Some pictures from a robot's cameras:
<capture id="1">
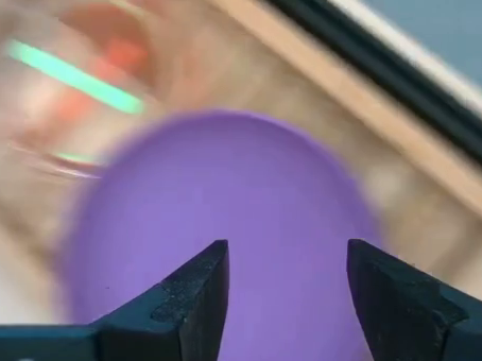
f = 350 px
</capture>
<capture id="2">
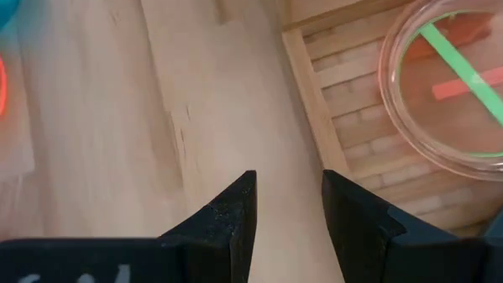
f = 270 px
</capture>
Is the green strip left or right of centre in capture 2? Right
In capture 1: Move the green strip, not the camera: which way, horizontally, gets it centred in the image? Right
